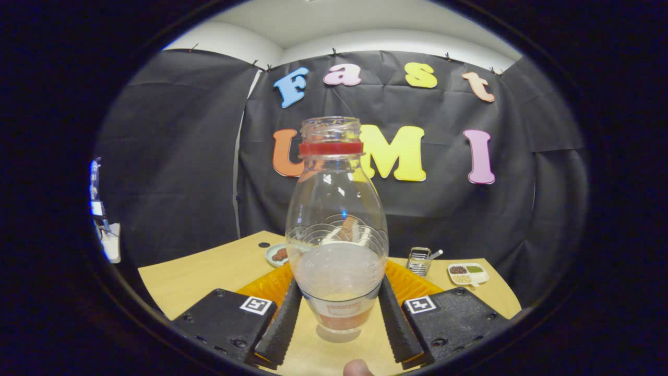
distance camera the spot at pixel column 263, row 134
100 cm

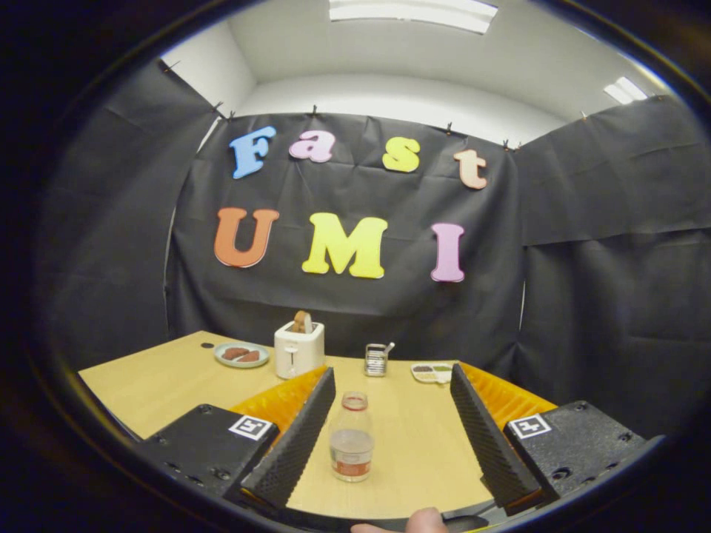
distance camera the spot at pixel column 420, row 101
128 cm

